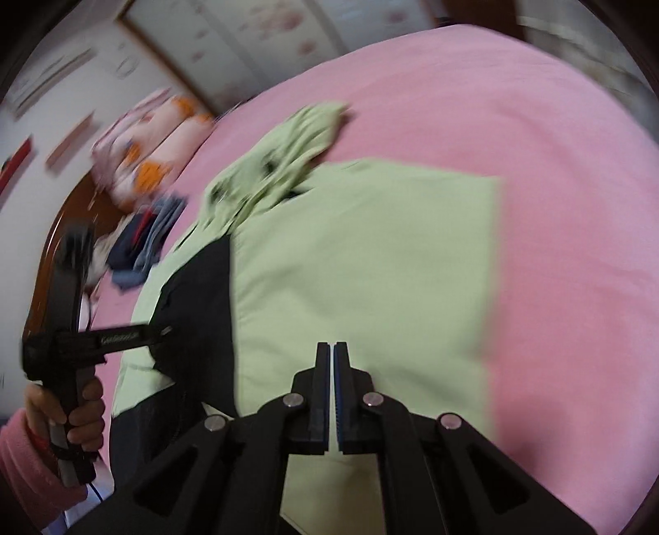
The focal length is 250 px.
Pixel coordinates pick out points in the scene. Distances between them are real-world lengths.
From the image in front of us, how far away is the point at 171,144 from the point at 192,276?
1.188 metres

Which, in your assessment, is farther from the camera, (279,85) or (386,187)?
(279,85)

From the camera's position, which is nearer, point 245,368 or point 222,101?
point 245,368

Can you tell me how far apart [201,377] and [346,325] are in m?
0.153

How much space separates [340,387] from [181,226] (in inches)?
21.22

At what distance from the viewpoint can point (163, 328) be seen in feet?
0.835

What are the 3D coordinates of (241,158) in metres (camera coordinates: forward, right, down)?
(0.365, -0.148, -0.206)

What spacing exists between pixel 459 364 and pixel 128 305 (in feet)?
2.151

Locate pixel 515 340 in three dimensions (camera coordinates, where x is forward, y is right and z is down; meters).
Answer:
(0.106, 0.099, 0.031)

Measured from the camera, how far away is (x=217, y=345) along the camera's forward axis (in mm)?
213

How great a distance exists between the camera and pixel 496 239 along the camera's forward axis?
0.133 meters

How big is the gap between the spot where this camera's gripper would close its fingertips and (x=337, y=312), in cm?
3.9

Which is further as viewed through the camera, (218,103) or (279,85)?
(218,103)

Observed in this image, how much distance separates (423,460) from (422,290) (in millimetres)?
99

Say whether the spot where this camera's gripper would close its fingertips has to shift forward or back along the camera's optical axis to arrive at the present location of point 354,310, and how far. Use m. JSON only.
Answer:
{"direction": "forward", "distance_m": 0.027}

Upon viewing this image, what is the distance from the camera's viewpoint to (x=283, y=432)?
6.1cm

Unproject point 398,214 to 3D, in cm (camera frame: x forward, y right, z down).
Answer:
(17.3, 4.9, -4.9)

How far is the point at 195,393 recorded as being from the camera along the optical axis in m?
0.197

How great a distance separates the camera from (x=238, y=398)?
0.171 m

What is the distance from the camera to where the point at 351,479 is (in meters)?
0.105

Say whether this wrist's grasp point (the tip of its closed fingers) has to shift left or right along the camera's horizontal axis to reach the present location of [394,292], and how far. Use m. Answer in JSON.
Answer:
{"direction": "right", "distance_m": 0.036}

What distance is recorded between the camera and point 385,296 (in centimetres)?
14.7

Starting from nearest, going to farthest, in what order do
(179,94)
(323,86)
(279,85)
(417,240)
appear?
(417,240)
(323,86)
(279,85)
(179,94)

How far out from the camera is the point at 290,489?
0.115 meters

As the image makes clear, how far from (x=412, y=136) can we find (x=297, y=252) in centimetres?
17.6

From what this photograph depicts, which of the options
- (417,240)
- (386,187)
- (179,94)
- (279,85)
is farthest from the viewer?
(179,94)

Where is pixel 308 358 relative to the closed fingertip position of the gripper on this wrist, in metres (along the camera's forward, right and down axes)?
(0.030, -0.015, 0.013)
